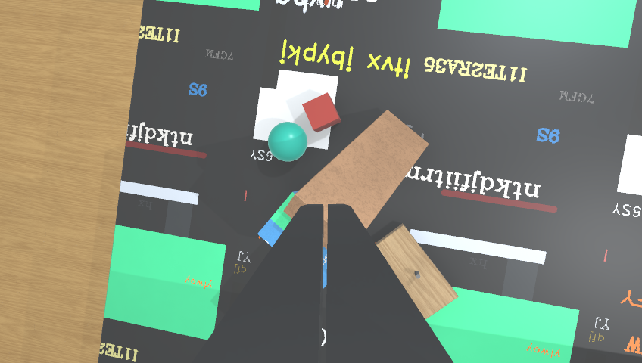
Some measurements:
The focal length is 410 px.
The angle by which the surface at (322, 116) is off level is 0 deg.
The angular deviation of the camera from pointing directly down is 8 deg.
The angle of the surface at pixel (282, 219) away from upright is 90 deg.
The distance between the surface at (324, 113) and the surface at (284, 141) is 0.05 meters.
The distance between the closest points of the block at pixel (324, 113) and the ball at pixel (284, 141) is 0.01 meters.
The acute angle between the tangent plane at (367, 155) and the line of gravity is 36 deg.
